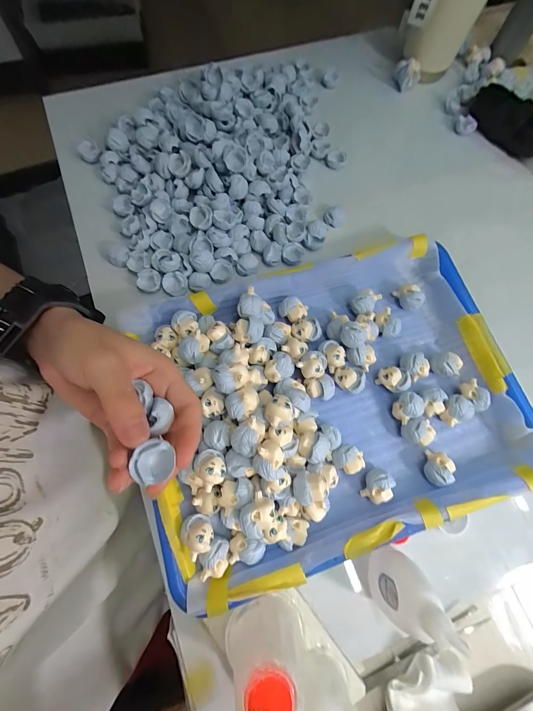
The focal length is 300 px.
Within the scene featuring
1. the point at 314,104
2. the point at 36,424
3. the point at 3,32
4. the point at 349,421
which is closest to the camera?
the point at 36,424

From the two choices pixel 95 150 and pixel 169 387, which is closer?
pixel 169 387

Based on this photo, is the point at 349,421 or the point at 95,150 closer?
the point at 349,421

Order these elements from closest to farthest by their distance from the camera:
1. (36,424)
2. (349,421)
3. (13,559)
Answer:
(13,559)
(36,424)
(349,421)

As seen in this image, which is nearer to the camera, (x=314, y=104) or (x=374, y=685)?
(x=374, y=685)

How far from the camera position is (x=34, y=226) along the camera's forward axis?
760mm

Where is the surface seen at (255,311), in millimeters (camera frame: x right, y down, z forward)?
(-10, -40, 268)

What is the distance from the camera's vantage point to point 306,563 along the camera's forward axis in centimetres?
22.5

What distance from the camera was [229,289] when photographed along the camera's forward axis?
0.283 metres

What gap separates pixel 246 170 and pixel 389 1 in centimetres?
53.5

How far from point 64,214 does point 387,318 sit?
32.43 inches

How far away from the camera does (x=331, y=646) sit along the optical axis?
0.746 feet

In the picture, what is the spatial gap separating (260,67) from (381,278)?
12.84 inches

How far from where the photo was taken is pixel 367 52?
406 millimetres

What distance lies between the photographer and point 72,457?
0.834ft

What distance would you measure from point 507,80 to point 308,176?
33.3cm

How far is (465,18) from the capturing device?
36.3 cm

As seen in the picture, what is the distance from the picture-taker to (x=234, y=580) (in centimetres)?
22.4

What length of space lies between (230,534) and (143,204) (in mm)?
331

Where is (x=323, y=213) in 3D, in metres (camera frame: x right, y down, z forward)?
(0.067, -0.166, 0.350)

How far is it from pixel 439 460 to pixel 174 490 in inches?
8.88

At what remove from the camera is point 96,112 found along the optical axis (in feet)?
1.171

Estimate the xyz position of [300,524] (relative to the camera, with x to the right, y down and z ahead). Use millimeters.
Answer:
(27, 137, 241)
